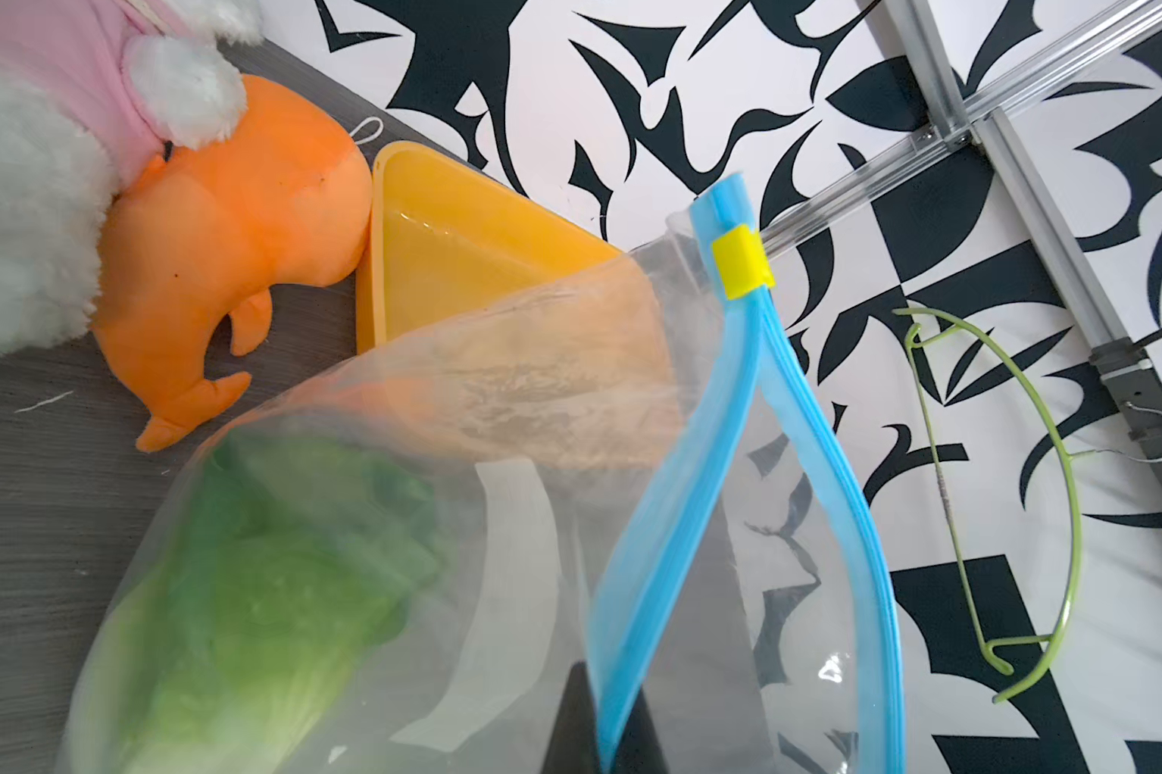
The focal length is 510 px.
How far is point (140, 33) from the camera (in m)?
0.266
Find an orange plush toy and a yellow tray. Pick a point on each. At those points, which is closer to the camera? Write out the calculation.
Orange plush toy: at (243, 215), depth ≈ 29.1 cm
Yellow tray: at (466, 243), depth ≈ 51.2 cm
Compare the depths: 29.1 < 51.2
Answer: orange plush toy
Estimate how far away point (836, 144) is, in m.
0.662
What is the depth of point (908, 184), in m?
0.679
